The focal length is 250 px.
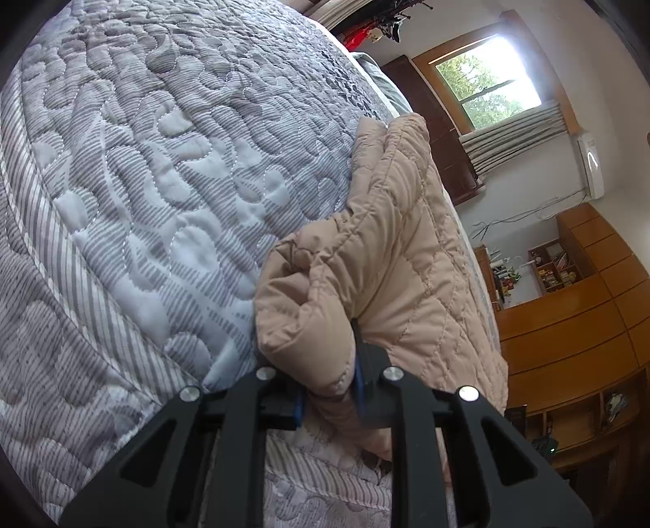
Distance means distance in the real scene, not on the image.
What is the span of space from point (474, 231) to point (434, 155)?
1151mm

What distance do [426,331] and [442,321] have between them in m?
0.02

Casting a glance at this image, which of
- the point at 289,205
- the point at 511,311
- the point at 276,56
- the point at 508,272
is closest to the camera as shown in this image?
the point at 289,205

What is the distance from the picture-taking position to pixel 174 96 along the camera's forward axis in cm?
8.6

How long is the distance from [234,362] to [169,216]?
5.9 centimetres

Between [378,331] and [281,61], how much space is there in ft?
0.82

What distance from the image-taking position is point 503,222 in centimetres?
258.6

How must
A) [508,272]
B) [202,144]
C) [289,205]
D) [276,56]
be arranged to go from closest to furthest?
[202,144] → [289,205] → [276,56] → [508,272]

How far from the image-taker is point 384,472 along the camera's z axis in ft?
0.38

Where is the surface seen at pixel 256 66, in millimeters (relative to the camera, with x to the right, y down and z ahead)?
(-54, -159, 144)

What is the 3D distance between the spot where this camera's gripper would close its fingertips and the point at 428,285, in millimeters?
71

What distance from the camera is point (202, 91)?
10.0cm

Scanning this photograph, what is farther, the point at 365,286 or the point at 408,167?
the point at 408,167

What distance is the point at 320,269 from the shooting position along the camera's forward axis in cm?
9.6

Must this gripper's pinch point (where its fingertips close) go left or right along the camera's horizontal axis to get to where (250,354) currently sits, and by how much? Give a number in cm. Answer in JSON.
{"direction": "left", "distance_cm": 2.8}

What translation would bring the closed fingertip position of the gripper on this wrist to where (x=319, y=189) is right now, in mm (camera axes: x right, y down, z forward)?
(-3, -84, 21)

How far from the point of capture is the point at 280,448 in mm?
80

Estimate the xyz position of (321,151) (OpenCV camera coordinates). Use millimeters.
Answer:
(-3, -84, 168)

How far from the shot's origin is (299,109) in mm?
168

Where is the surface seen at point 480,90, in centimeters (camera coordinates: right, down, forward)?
(173.0, -197.8, 184.3)

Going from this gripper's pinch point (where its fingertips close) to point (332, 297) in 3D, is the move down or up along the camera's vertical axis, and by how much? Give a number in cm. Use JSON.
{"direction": "up", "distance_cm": 2.4}

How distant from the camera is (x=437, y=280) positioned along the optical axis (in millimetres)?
156

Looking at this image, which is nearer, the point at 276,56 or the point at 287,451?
the point at 287,451

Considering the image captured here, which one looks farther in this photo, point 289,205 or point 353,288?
point 289,205

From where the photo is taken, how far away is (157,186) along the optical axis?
0.251 ft

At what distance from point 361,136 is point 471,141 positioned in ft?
9.09

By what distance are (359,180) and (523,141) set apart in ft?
10.09
